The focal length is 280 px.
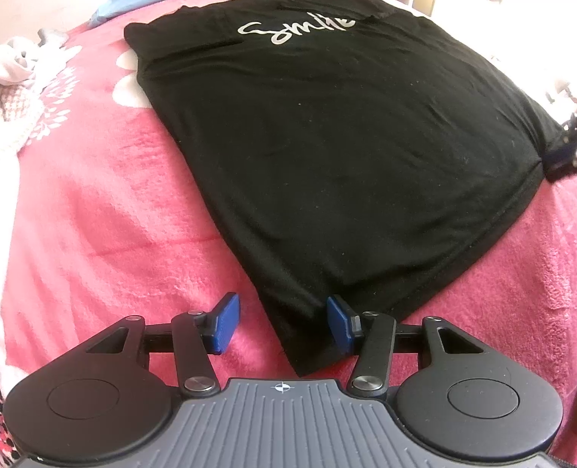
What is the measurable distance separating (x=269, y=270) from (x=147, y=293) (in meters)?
0.077

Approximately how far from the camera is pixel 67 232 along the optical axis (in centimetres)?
17.2

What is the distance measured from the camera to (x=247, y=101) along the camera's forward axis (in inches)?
9.29

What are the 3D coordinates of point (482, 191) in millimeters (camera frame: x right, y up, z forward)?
(165, 36, 199)

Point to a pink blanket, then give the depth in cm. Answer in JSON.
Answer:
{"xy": [92, 220], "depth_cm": 17.6}

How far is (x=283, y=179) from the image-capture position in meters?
0.197

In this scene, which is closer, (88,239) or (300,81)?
(88,239)

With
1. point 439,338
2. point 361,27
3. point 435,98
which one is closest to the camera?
point 439,338

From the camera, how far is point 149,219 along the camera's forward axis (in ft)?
0.581

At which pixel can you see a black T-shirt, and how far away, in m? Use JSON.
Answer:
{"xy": [320, 156], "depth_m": 0.208}

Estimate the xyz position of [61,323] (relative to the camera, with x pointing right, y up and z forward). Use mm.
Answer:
(-154, -61, 141)

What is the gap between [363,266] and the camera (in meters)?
0.170

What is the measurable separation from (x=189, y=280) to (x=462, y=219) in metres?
0.196

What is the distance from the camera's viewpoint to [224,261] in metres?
0.170

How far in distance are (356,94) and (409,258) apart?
0.166 meters

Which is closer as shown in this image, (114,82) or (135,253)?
(135,253)

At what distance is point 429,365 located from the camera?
0.206ft

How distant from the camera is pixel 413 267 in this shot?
171mm

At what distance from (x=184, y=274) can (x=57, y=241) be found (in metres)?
0.118
